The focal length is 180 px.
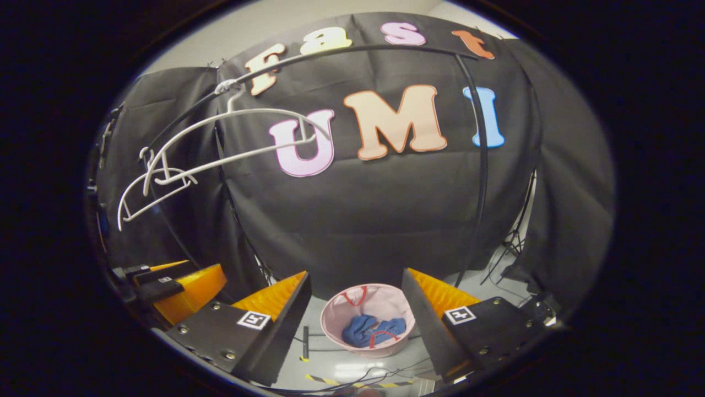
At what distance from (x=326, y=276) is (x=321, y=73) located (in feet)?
3.850

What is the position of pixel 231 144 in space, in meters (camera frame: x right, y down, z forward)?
(-0.652, -0.351, 0.727)

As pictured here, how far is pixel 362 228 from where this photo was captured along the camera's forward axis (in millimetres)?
760

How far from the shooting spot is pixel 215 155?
0.706m

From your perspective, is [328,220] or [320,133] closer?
[320,133]

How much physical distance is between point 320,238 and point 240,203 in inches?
19.22

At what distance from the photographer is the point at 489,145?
508mm

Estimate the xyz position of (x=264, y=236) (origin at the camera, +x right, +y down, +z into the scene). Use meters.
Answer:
(-0.496, 0.209, 0.871)

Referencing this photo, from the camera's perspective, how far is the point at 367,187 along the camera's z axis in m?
0.687

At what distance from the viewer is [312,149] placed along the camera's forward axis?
668mm

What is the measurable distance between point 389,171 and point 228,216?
841 millimetres

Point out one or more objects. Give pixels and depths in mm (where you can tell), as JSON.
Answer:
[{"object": "rail", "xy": [385, 48]}, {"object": "upright pole", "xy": [483, 176], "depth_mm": 301}]

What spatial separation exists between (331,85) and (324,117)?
0.165 meters

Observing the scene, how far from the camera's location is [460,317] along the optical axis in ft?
0.198

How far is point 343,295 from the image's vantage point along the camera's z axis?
2.187ft

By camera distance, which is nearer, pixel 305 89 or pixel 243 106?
pixel 305 89

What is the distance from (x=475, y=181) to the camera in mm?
590

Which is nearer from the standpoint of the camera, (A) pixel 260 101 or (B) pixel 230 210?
(A) pixel 260 101
